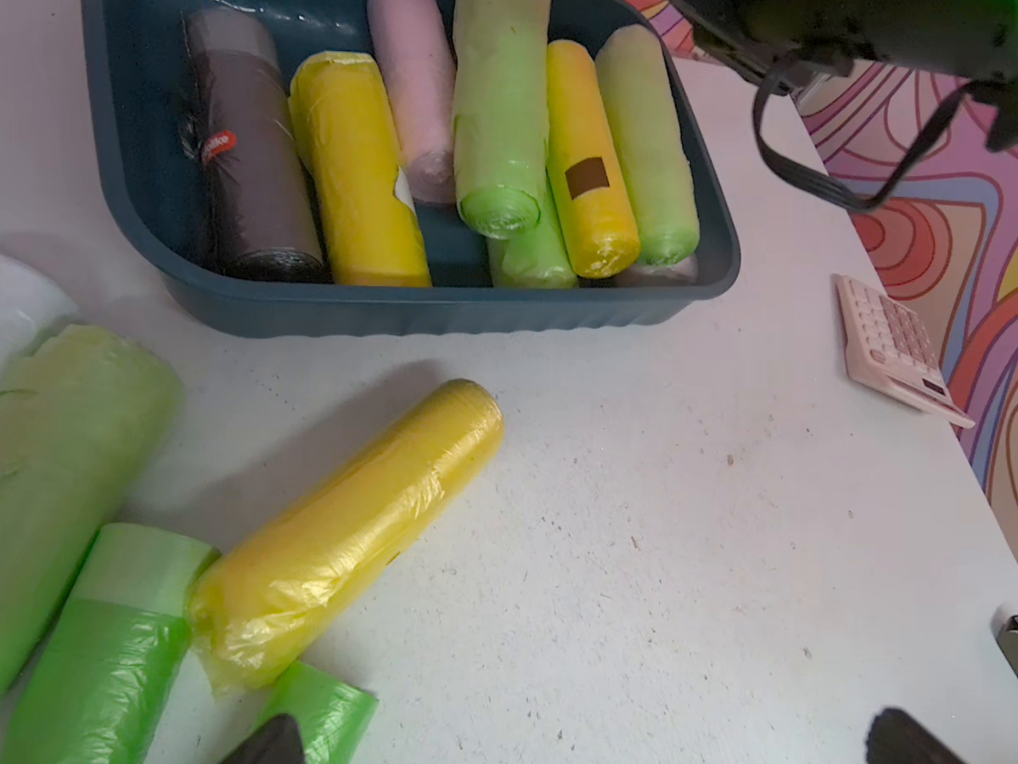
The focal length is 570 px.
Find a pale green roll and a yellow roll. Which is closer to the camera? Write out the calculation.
Pale green roll: at (630, 64), depth ≈ 37.9 cm
Yellow roll: at (347, 142), depth ≈ 30.9 cm
Compare the depths: 30.9 < 37.9
Answer: yellow roll
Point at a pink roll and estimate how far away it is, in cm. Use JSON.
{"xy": [403, 14], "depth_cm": 35.6}
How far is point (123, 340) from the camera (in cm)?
22.6
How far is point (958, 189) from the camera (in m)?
0.601
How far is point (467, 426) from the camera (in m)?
0.288
